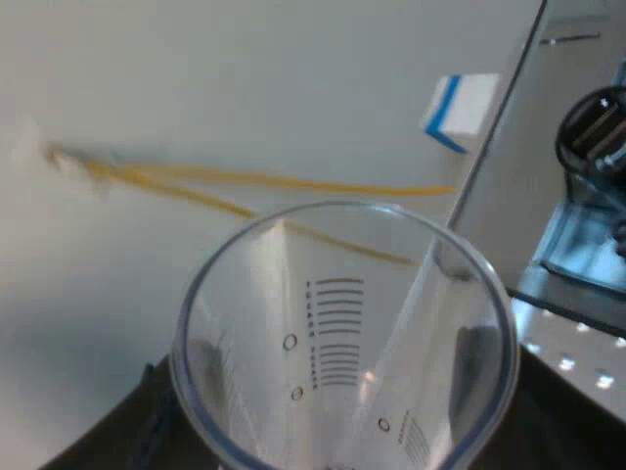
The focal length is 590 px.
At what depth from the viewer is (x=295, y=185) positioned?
1.056 meters

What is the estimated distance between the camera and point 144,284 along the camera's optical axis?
0.979m

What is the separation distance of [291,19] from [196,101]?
20.7cm

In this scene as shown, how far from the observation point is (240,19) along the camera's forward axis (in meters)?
0.999

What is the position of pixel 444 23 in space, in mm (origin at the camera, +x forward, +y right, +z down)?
(927, 192, -352)

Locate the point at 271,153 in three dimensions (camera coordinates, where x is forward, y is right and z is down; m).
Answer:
(1.038, -0.087, -0.169)

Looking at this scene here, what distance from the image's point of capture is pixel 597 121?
210 millimetres

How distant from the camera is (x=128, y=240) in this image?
959mm

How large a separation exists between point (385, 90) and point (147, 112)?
0.392m

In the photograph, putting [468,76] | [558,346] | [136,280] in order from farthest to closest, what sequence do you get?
[136,280], [468,76], [558,346]

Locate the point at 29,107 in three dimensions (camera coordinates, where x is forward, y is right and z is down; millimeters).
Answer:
(869, -422, -207)

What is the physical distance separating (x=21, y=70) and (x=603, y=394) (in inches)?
34.73

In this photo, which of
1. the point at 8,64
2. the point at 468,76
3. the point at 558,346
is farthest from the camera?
the point at 8,64

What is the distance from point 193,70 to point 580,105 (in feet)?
2.806

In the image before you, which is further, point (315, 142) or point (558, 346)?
point (315, 142)

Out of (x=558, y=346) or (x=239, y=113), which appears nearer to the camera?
(x=558, y=346)

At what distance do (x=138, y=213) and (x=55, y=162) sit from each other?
14.4 centimetres

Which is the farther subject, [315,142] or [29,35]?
[315,142]

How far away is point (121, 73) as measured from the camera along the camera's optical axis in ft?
3.042

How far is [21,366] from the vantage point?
0.914 m

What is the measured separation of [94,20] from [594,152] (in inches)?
34.42

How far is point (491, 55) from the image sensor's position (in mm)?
827

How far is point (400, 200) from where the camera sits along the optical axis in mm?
887
